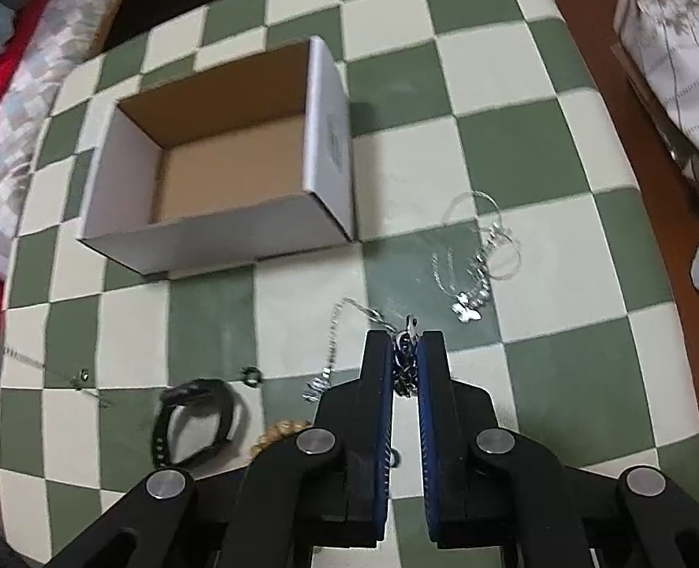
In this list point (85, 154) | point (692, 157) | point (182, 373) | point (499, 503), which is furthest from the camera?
point (692, 157)

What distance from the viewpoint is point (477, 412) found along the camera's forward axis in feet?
0.280

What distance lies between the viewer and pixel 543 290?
0.268 m

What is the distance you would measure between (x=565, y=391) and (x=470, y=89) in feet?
0.715

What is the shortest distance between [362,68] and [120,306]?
0.893 ft

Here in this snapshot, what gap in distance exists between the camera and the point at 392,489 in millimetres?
262

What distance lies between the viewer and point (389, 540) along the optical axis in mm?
253

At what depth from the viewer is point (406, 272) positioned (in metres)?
0.298

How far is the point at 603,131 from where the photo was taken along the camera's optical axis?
283 millimetres

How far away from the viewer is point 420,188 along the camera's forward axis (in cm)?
31.1

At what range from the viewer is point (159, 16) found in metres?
1.245

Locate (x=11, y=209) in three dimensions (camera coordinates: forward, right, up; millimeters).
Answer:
(474, -408, 72)

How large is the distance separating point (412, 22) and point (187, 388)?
33.1cm

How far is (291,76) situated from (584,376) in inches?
10.84

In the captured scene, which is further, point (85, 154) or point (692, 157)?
point (692, 157)

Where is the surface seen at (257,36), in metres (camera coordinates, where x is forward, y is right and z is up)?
(0.410, -0.092, 0.228)

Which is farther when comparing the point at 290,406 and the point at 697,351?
the point at 697,351
